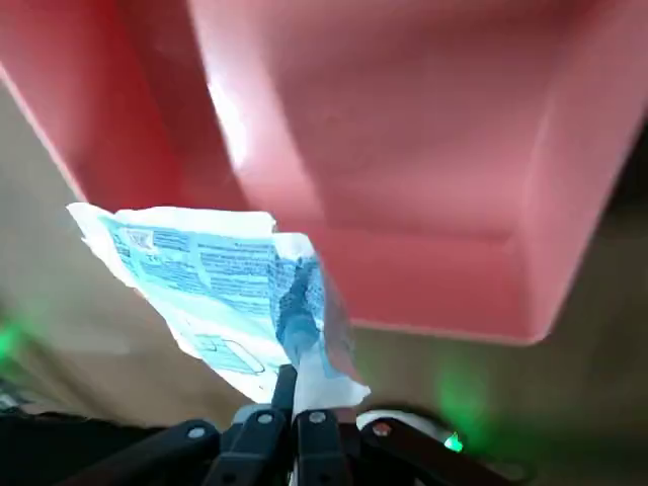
Prompt: Judging by depth only, is the spot at (118, 302) nearer to the viewer than the spot at (309, 256)?
1: Yes 2: No
Response: 2

Prompt: Would the spot at (579, 54) be farther from the viewpoint than the spot at (441, 76)?
1: No 2: Yes
Response: 1

Prompt: How far away from the viewer does the spot at (315, 471) sit?
1: 79 millimeters 2: 51 millimeters
Response: 1

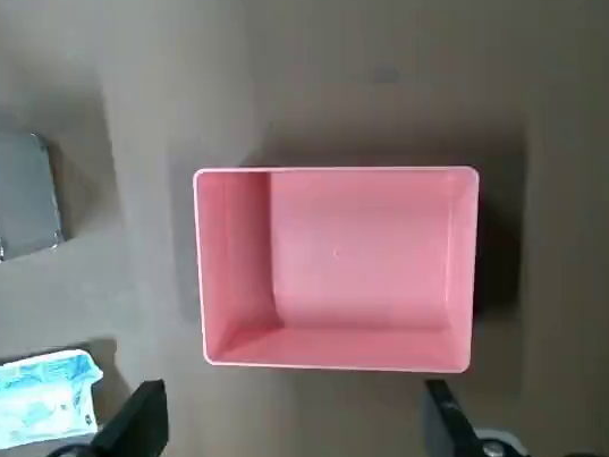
Prompt: Judging by depth only, is the spot at (147, 398) nearer to the viewer than the spot at (526, 179)?
1: Yes 2: No
Response: 1

Prompt: How far away from the viewer does the spot at (145, 214) sit?
1: 405 millimeters 2: 640 millimeters
Response: 2

